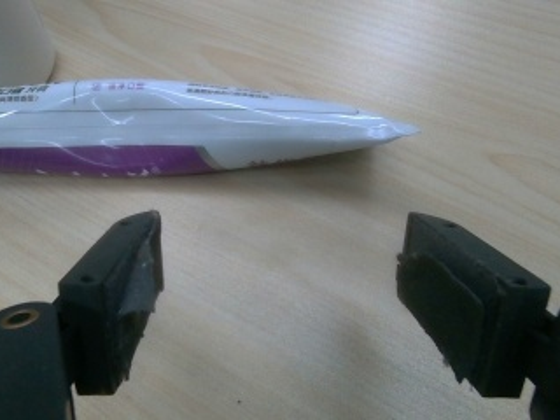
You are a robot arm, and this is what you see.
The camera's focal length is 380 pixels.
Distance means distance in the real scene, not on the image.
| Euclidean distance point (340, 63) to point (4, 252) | 7 inches. |
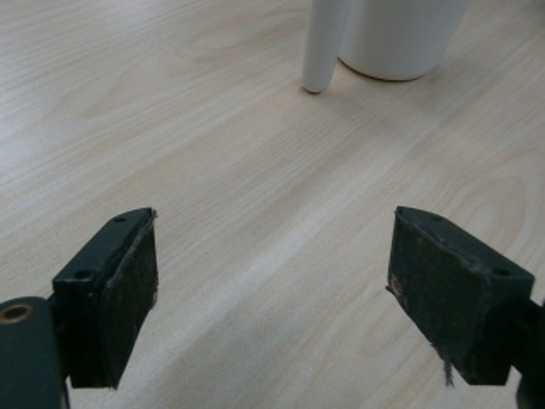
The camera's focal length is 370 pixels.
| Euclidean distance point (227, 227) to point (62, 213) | 3 inches. |
